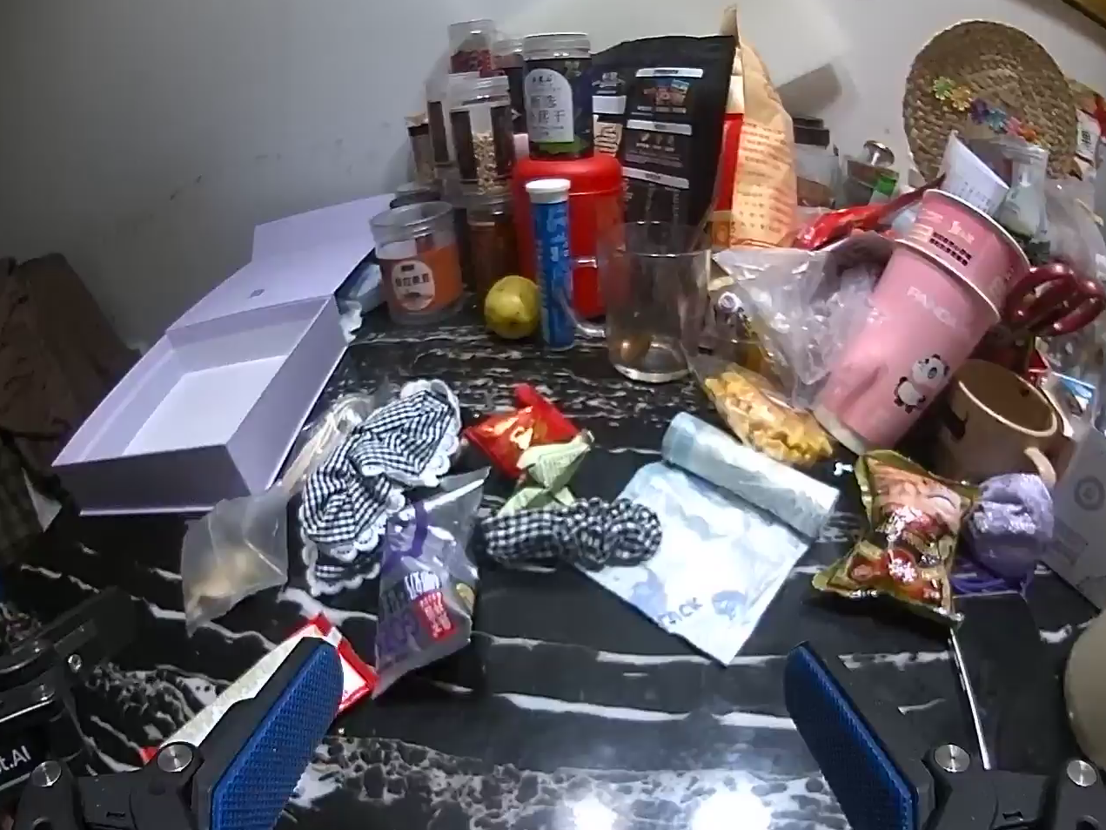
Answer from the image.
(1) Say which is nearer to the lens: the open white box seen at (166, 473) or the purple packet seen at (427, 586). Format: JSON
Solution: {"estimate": "purple packet"}
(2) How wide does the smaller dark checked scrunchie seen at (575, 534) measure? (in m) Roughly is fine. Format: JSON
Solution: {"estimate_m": 0.03}
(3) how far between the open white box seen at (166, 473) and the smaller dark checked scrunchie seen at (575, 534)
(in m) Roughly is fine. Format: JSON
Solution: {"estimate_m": 0.30}
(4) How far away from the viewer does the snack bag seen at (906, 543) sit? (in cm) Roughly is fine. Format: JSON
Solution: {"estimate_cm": 24}
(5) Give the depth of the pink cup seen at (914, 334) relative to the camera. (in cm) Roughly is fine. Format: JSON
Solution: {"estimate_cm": 26}
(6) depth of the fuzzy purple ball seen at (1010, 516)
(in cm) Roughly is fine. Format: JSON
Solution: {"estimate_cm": 24}
